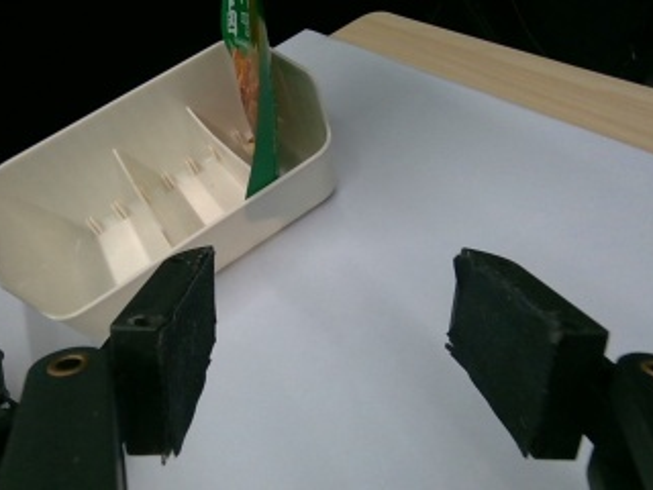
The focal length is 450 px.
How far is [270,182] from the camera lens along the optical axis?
29.6cm

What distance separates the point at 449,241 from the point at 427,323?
0.06 meters

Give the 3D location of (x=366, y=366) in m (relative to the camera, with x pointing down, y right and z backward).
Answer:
(0.069, 0.022, -0.256)

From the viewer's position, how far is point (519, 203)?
0.30 meters

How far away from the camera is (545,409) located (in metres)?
0.07

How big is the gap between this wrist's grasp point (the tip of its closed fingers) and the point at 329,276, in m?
0.19

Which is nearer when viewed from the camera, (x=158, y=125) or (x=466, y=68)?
(x=158, y=125)

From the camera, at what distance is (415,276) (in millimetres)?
286

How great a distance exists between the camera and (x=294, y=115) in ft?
1.15

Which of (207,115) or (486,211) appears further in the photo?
(207,115)

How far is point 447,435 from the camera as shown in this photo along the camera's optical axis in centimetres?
22.4

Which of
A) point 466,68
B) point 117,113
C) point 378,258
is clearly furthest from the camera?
point 466,68

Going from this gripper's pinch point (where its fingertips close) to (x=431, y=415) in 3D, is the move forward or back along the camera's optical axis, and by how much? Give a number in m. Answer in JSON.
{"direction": "forward", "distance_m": 0.119}

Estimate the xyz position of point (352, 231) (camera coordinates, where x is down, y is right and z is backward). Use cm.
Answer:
(-1.0, 1.8, -32.2)

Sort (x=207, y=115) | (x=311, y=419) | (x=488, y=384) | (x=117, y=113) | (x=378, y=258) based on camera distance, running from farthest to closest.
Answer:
1. (x=207, y=115)
2. (x=117, y=113)
3. (x=378, y=258)
4. (x=311, y=419)
5. (x=488, y=384)

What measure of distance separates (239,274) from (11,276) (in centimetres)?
14.5

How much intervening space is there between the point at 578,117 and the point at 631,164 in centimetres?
9.0

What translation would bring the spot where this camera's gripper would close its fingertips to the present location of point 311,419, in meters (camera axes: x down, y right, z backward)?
(0.090, -0.008, -0.131)

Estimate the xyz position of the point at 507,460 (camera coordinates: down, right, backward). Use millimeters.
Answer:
(100, 83, -211)

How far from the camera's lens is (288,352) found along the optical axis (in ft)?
0.89

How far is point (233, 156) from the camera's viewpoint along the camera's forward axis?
35.7 centimetres

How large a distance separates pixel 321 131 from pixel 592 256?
19.0 centimetres

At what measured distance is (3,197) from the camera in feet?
1.03

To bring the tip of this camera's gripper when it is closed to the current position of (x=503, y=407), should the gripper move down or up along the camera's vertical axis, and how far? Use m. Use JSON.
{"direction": "down", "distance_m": 0.023}

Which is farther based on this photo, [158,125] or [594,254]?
[158,125]

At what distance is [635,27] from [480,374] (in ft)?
4.73
